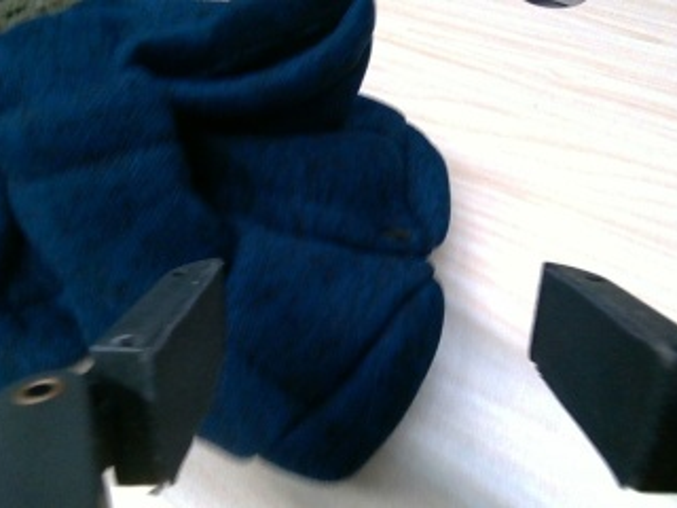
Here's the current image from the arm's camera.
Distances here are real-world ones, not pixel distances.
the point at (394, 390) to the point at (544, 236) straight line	0.106 meters
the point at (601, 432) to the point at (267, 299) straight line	0.093 meters
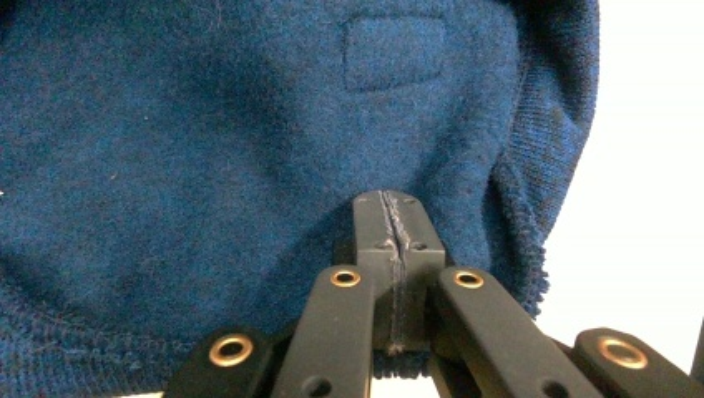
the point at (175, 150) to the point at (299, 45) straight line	0.044 meters
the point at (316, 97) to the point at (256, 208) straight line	0.035 meters
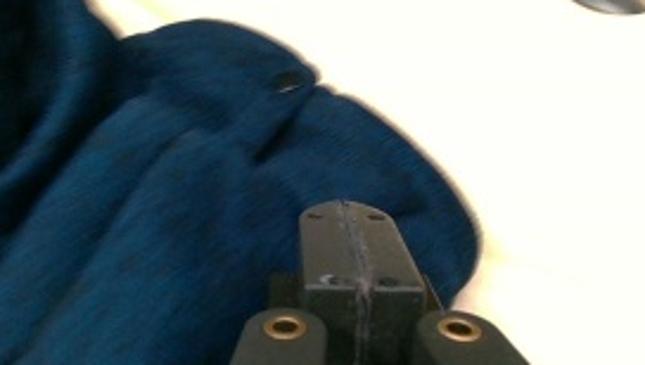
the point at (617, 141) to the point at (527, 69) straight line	0.045 meters
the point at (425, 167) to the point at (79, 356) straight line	0.111 meters
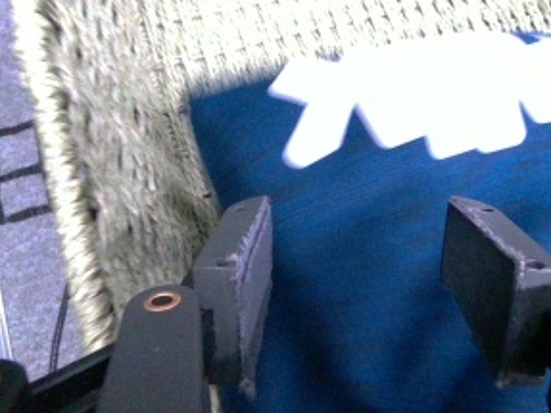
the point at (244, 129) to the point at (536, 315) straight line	0.165 meters
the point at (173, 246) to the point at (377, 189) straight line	0.091 meters
